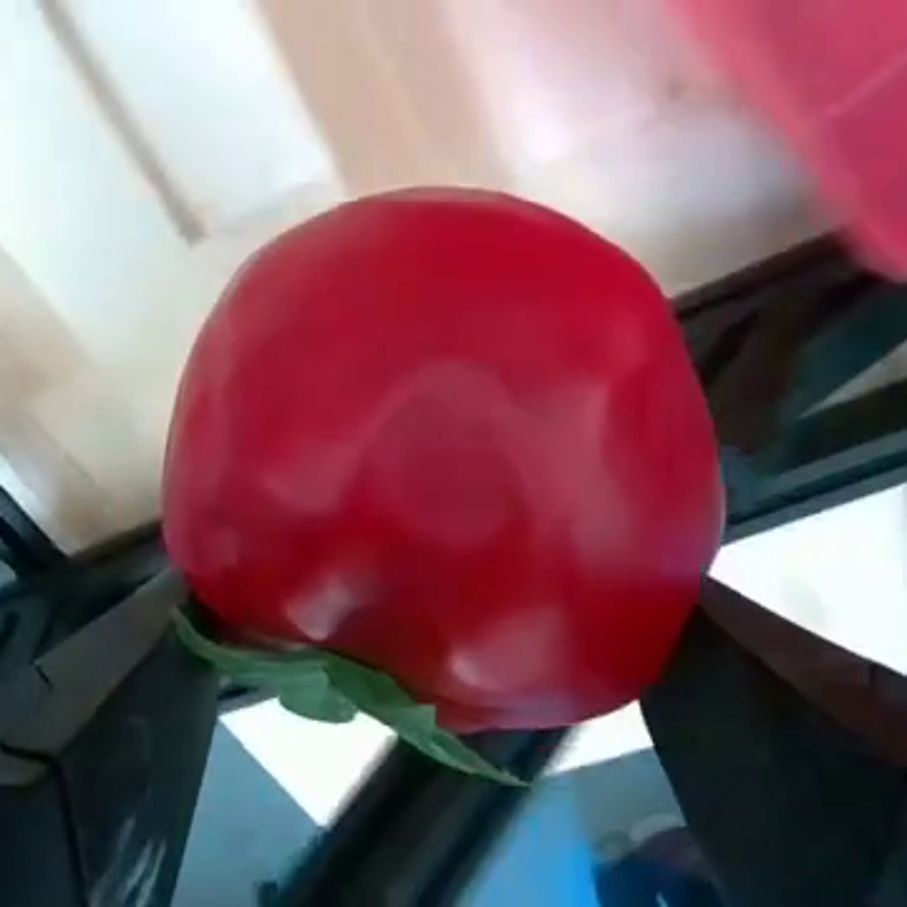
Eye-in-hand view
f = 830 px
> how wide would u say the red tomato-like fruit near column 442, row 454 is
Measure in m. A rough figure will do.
0.06 m
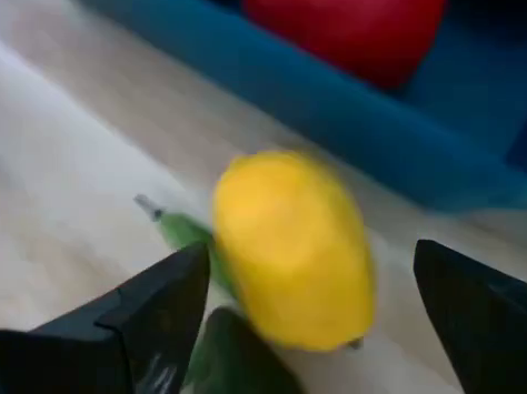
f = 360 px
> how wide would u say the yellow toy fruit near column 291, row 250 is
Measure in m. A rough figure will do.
0.04 m
